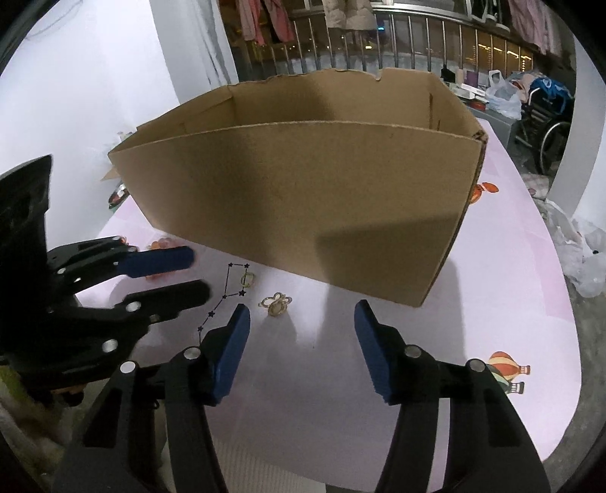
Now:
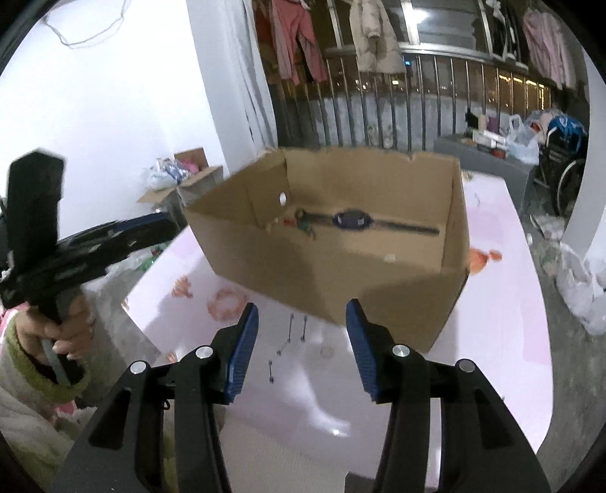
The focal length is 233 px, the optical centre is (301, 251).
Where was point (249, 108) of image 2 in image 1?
[210, 71]
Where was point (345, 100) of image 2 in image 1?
[314, 60]
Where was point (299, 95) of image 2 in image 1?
[265, 57]
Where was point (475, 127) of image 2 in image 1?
[452, 81]
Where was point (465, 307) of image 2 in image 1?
[464, 245]
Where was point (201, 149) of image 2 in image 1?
hidden
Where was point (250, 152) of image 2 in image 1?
hidden
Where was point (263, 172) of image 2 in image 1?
[206, 108]
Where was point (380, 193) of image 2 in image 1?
[343, 118]
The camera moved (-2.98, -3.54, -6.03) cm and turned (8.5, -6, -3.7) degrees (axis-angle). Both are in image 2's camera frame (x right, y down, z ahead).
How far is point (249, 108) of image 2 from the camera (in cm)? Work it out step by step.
Same point in image 1: (210, 71)
Lens distortion: too large to triangulate
Depth by eye: about 124.0 cm
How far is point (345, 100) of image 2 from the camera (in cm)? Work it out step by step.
Same point in image 1: (314, 60)
Lens distortion: too large to triangulate
Depth by eye: about 193.1 cm
